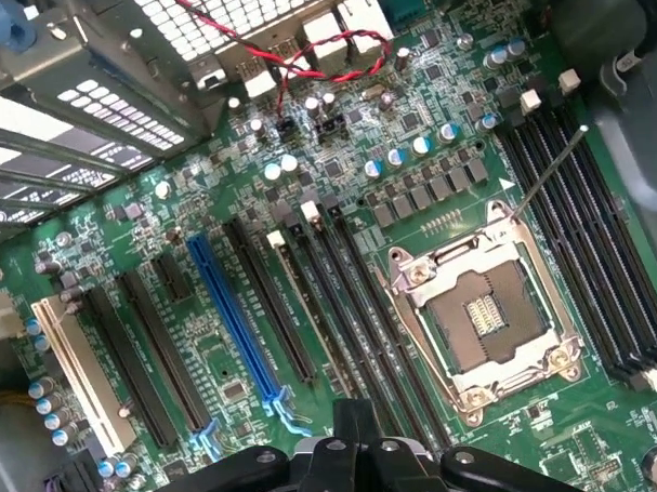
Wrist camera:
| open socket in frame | yes |
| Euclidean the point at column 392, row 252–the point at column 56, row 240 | 6.9 inches |
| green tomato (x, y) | not found |
